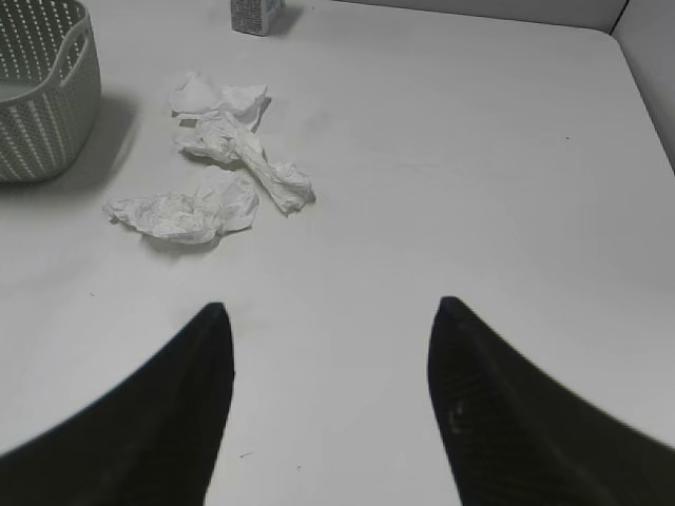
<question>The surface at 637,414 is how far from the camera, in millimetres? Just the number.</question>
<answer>303</answer>
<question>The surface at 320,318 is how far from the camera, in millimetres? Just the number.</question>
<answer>336</answer>
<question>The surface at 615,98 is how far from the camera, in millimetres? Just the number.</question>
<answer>508</answer>
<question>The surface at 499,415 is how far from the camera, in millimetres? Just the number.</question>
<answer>80</answer>
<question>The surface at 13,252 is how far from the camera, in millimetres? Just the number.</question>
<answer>360</answer>
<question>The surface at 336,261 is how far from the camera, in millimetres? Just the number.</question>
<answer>365</answer>
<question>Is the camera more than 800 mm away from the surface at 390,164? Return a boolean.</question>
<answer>False</answer>
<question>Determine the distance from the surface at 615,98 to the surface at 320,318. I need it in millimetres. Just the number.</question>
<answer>379</answer>
